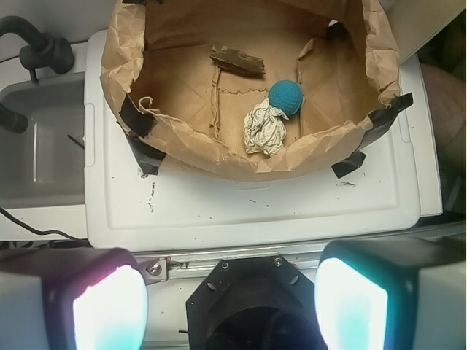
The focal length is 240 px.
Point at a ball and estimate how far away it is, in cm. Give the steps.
Position in the image: (285, 98)
Edges: (272, 87), (301, 105)
Apparent size = √((301 − 272)² + (105 − 87)²) = 34 px
Actual size ≈ 3.8 cm
Depth = focal length × actual size ÷ apparent size = 240 × 3.8 ÷ 34 = 26.8 cm
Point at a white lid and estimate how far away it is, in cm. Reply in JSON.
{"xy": [241, 208], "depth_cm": 28.4}
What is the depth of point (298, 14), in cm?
27.8
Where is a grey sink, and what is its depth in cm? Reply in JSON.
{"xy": [40, 142], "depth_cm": 31.7}
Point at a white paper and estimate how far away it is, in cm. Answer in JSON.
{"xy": [263, 127], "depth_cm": 26.3}
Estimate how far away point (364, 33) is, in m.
0.205
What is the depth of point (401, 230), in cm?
28.0
